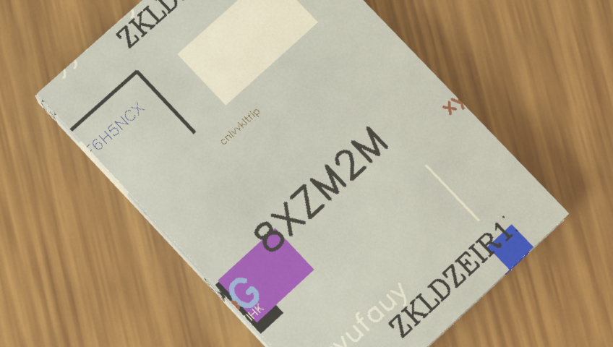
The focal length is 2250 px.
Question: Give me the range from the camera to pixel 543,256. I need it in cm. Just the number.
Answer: 90.2

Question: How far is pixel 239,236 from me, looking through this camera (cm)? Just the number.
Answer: 88.6

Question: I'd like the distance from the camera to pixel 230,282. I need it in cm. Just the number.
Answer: 88.3

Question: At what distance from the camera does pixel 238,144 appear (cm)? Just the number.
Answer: 89.3

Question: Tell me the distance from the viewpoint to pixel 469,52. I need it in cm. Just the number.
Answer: 91.7

